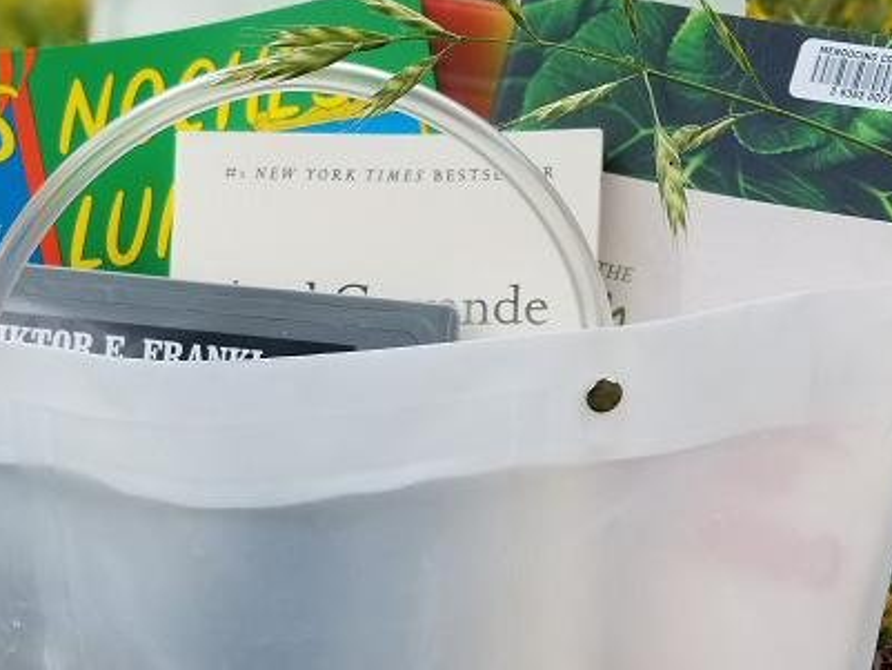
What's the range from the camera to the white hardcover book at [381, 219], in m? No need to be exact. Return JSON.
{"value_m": 0.78}

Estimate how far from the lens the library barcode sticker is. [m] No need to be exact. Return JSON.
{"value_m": 0.74}

